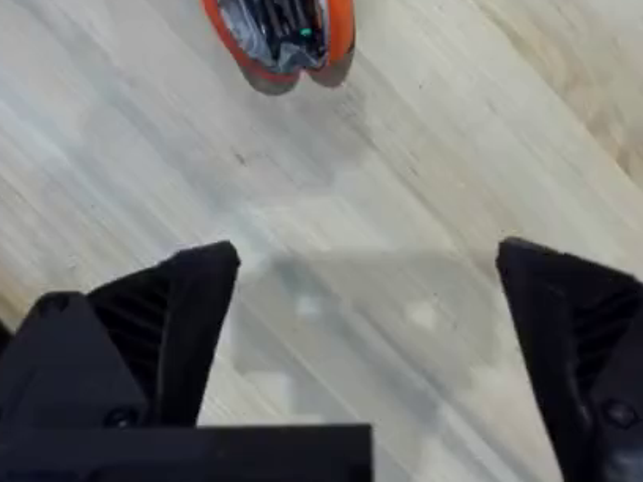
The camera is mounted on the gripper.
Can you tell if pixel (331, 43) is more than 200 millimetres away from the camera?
yes
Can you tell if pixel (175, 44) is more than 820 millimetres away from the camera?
no
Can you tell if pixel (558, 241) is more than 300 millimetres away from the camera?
yes
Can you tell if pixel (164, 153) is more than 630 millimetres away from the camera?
no
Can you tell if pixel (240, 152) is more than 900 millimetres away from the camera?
no
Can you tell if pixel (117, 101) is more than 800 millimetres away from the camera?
no
